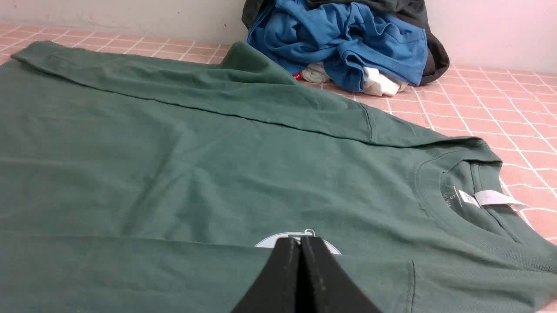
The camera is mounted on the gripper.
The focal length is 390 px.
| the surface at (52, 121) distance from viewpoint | 474 mm. |
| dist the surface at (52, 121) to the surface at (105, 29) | 365 mm. |
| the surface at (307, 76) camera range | 620 mm. |
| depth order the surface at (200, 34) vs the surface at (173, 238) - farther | The surface at (200, 34). |
